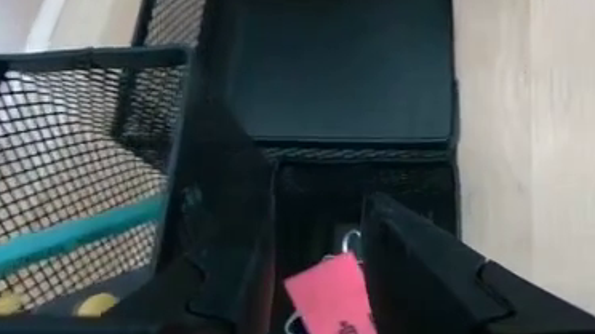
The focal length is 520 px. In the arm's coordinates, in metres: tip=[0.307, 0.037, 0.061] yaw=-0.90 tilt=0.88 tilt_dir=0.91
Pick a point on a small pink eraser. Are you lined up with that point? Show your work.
Small pink eraser: at (325, 290)
Going straight down, the gripper lands at: (360, 284)
Offset right in the picture ≈ -0.005 m
Offset up in the picture ≈ -0.009 m
Picture right, in the arm's axes = (cos(yaw), sin(yaw)) = (cos(-0.90), sin(-0.90)) = (0.622, -0.783)
Picture up, in the arm's axes = (-sin(yaw), cos(yaw)) = (0.783, 0.622)
Move = offset right × picture right + offset up × picture up = -0.005 × (0.622, -0.783) + (-0.009) × (0.783, 0.622) = (-0.010, -0.002) m
New position = tip + move = (0.307, 0.037) + (-0.010, -0.002) = (0.297, 0.035) m
Length of the move = √((-0.010)² + (-0.002)²) = 0.010 m
Lined up (within 0.02 m)? 0.010 < 0.02, so yes
